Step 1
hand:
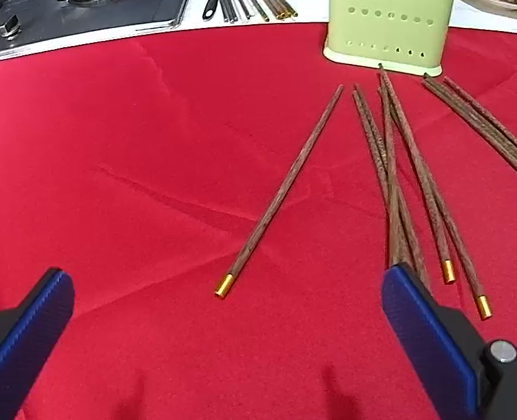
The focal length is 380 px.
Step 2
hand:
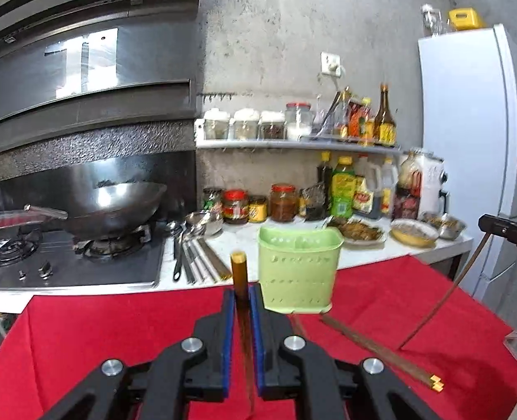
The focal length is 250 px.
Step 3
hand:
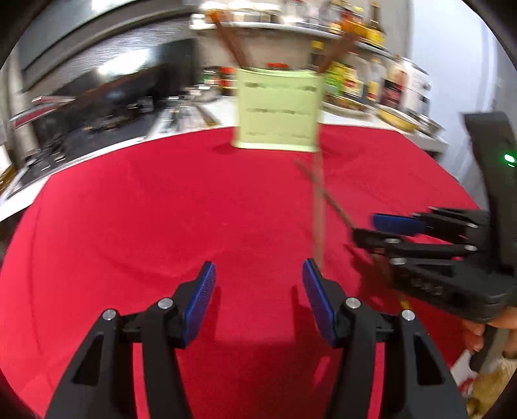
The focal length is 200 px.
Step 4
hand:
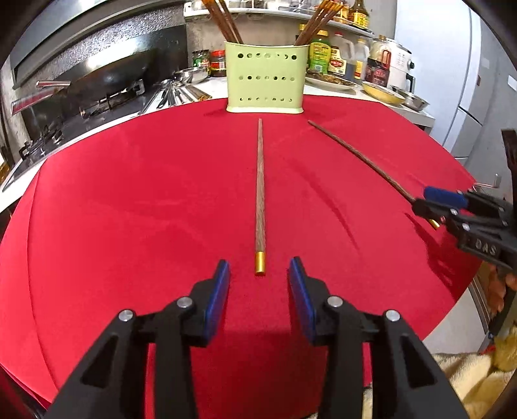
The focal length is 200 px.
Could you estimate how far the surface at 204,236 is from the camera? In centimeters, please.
15
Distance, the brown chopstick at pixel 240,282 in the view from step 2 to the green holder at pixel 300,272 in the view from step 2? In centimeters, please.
32
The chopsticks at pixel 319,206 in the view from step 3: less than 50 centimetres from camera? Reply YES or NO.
YES.
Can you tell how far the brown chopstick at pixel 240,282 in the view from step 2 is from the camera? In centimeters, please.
11
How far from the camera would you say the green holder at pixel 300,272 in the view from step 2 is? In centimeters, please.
41
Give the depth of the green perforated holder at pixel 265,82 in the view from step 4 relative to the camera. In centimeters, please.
28
